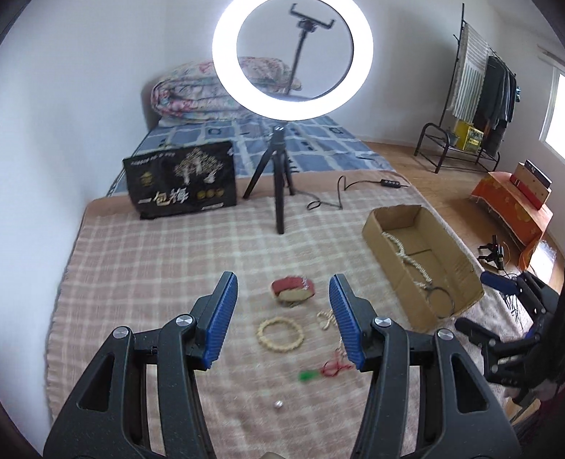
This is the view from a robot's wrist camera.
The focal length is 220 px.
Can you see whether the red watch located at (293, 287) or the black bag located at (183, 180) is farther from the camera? the black bag
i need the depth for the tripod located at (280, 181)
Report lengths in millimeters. 405 millimeters
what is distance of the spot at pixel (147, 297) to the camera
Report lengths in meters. 0.295 meters
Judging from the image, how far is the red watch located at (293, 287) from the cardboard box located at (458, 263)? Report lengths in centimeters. 34.7 centimeters
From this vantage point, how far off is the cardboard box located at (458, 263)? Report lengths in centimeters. 34.6 centimeters
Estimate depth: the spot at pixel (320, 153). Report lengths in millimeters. 759 millimeters
